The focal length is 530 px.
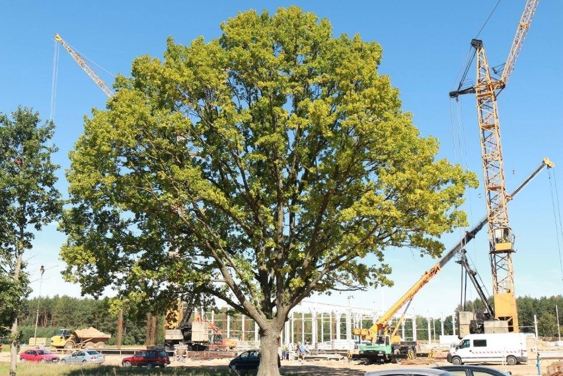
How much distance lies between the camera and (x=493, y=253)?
5125 centimetres

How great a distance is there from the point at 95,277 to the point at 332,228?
10.2 m

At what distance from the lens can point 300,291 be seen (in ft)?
73.7

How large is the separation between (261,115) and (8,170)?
11879 mm

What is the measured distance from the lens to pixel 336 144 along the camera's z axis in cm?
1988

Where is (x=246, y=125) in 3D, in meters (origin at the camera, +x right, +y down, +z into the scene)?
(-1.47, -2.59, 21.84)

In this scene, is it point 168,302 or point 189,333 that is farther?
point 189,333

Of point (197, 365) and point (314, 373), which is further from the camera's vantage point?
point (197, 365)

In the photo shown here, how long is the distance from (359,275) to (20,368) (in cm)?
2166

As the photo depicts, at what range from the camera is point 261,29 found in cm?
2138

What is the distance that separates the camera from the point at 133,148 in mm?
20359

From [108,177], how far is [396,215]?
421 inches

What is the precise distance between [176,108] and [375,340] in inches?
1183

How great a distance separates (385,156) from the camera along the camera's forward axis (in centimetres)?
1962

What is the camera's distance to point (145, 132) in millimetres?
20016

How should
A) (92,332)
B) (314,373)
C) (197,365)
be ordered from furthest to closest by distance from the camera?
(92,332)
(197,365)
(314,373)

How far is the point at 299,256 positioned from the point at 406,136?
247 inches

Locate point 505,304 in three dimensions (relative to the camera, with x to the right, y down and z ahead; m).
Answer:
(21.26, 11.02, 50.00)

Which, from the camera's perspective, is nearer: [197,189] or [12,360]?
[197,189]

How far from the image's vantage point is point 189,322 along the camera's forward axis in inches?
2179

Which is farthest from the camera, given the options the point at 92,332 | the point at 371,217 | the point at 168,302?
the point at 92,332

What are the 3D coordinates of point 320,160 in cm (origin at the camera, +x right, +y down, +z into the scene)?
(164, -116, 2230)

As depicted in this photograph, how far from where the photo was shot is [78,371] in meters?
28.9
